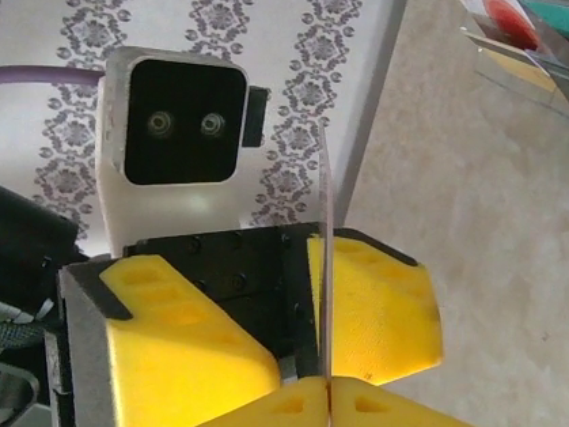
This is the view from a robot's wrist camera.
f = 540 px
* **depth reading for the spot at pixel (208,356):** 11.4 centimetres
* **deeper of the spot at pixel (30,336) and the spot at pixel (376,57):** The spot at pixel (376,57)
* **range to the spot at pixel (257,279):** 19.9 centimetres
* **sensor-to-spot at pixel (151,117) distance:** 17.7 centimetres
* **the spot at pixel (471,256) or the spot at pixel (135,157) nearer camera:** The spot at pixel (135,157)
